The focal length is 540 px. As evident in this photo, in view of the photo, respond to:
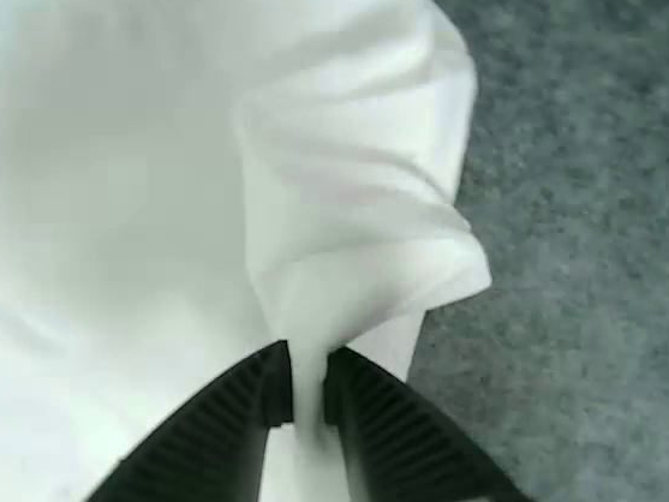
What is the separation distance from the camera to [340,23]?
0.458 feet

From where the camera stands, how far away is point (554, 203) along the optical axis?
0.143 metres

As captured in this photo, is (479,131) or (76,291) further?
(76,291)

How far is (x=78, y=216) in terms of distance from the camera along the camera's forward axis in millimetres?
160

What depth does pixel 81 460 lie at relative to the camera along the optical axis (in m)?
0.178

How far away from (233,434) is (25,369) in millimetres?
102

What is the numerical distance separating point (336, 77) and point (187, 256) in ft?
0.218

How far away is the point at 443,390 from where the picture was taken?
160 millimetres

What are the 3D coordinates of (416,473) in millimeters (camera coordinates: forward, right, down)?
(95, 14, 39)

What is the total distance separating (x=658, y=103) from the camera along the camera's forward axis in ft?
0.440

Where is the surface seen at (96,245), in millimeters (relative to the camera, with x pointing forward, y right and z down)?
(162, -70, -2)

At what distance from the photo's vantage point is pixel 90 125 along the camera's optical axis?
6.07 inches

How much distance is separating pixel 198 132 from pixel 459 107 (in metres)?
0.071

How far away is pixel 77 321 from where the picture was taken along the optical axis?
167 millimetres

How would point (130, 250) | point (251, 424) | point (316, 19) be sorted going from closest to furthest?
point (251, 424), point (316, 19), point (130, 250)

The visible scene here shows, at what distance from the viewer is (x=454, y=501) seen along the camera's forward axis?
0.286 feet

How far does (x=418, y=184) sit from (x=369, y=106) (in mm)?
24

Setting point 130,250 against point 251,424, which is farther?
point 130,250

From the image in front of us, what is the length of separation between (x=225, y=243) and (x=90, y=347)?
55 mm

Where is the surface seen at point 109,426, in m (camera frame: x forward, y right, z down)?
(0.174, -0.072, 0.056)

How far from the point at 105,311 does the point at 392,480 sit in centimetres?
10.9

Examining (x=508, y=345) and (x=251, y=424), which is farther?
(x=508, y=345)

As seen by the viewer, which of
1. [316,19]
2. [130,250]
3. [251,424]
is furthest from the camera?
[130,250]
